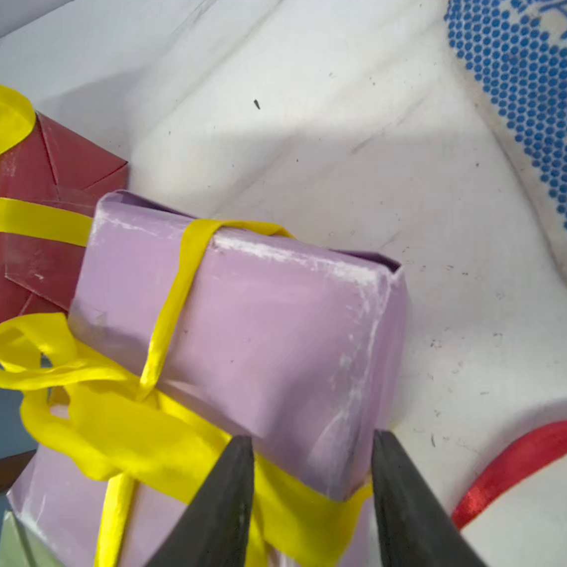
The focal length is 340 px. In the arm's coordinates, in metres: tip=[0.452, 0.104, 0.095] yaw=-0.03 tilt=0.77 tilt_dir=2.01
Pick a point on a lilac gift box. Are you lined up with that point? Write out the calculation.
Lilac gift box: pixel (282, 362)
Spot straight below the gripper: (310, 452)
Offset right in the image ~ -0.008 m
Offset up in the image ~ 0.024 m
Image right, in the arm's axes = (cos(yaw), sin(yaw)) = (cos(-0.03), sin(-0.03)) = (1.000, -0.030)
Image up, in the arm's axes = (-sin(yaw), cos(yaw)) = (0.030, 1.000)
Move = offset right * image right + offset up * image up = -0.008 * (1.000, -0.030) + 0.024 * (0.030, 1.000) = (-0.007, 0.024) m
New position = tip + move = (0.452, 0.104) + (-0.007, 0.024) = (0.445, 0.128) m
Length of the move = sqrt((-0.007)**2 + 0.024**2) = 0.025 m
Lined up (within 0.02 m)? 0.025 >= 0.02, so no
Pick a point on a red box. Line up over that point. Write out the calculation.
Red box: pixel (14, 275)
Spot straight below the gripper: (310, 452)
Offset right in the image ~ -0.186 m
Offset up in the image ~ 0.060 m
Image right, in the arm's axes = (cos(yaw), sin(yaw)) = (cos(-0.03), sin(-0.03)) = (1.000, -0.030)
Image up, in the arm's axes = (-sin(yaw), cos(yaw)) = (0.030, 1.000)
Move = offset right * image right + offset up * image up = -0.186 * (1.000, -0.030) + 0.060 * (0.030, 1.000) = (-0.184, 0.066) m
New position = tip + move = (0.452, 0.104) + (-0.184, 0.066) = (0.268, 0.170) m
Length of the move = sqrt((-0.184)**2 + 0.066**2) = 0.195 m
Lined up before moving (within 0.02 m)? 0.195 >= 0.02, so no
